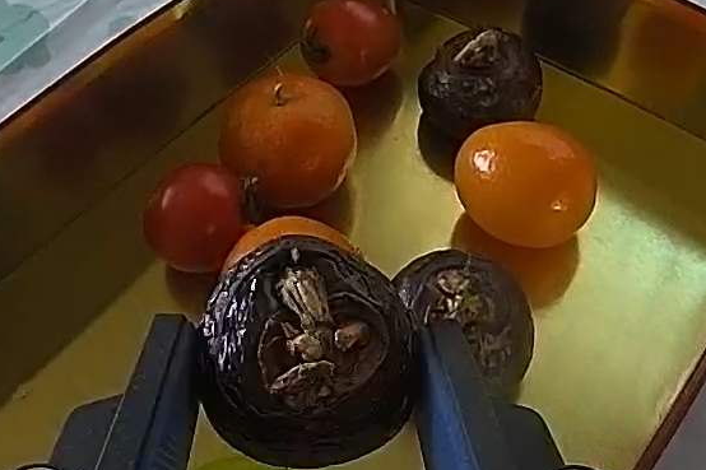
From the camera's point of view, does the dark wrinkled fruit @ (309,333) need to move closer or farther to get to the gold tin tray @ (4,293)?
Farther

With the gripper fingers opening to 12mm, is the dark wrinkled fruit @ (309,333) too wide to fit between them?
Yes

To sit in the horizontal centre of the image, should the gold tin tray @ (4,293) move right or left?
Right

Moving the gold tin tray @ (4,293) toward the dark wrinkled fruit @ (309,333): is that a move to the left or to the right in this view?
Right

